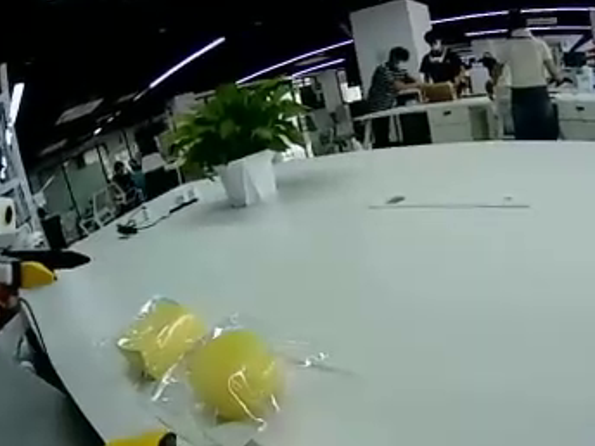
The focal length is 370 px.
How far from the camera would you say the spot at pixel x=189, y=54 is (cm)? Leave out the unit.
544.8
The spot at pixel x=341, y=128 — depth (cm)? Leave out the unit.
522.9
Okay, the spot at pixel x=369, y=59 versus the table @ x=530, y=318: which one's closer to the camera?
table @ x=530, y=318
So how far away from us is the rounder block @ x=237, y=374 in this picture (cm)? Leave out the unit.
26.3
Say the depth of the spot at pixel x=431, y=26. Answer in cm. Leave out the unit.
552.0
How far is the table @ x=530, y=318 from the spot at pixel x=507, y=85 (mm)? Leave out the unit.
2801
